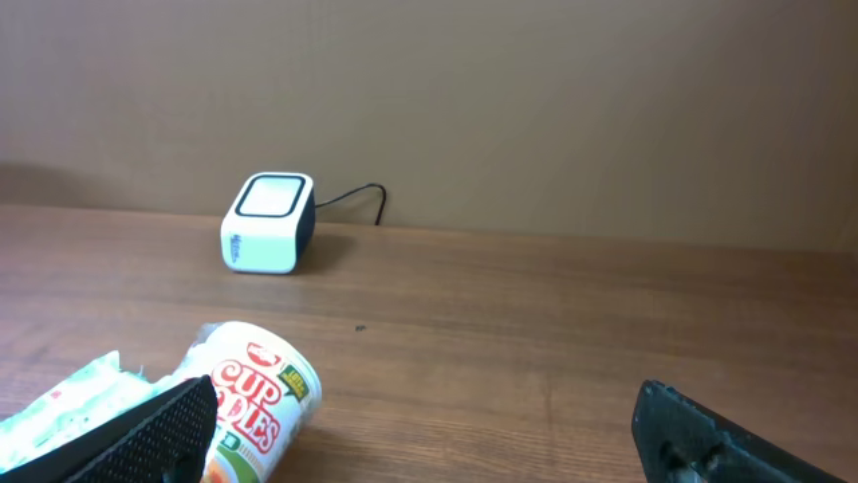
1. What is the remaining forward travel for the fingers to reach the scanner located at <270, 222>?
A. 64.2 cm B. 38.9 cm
B
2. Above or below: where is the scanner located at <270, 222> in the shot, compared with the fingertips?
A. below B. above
B
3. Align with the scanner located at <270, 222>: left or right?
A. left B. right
A
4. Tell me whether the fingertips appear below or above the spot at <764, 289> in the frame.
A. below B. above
A
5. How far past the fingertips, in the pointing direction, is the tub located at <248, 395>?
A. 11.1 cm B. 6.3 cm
A
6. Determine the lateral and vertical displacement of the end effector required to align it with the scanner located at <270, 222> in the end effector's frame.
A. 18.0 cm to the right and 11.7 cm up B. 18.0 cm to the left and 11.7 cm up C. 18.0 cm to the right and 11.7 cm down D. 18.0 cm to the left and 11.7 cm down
D
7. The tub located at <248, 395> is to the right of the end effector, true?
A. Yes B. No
B
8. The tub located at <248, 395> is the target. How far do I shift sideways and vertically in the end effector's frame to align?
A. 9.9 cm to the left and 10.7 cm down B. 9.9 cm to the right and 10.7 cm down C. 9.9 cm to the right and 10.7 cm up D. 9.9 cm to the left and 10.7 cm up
A
